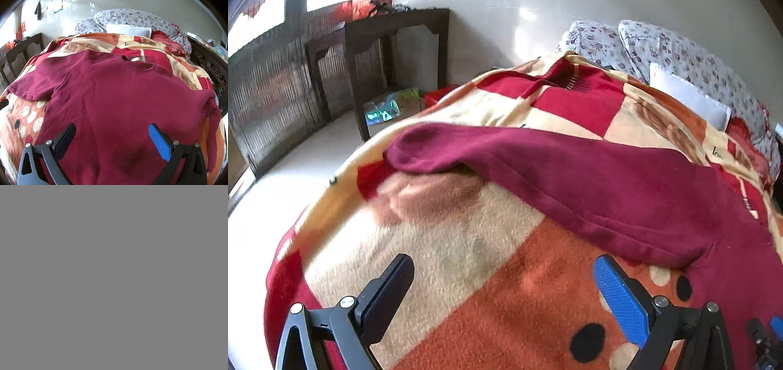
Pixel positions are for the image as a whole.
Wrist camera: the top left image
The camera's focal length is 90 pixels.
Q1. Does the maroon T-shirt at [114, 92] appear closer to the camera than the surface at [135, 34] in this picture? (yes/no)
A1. yes

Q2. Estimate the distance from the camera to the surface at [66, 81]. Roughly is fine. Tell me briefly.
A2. Maybe 18 cm.

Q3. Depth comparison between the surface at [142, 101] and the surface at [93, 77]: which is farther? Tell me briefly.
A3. The surface at [93, 77], it's more distant.

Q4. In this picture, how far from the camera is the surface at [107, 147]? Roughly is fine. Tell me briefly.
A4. 12 cm, roughly.

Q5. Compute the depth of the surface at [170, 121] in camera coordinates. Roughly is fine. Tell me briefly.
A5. 13 cm from the camera.

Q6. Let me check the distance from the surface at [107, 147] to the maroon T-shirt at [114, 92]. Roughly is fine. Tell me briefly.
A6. It's about 10 cm.

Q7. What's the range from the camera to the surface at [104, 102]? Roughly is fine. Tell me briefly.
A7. Somewhere near 16 cm.

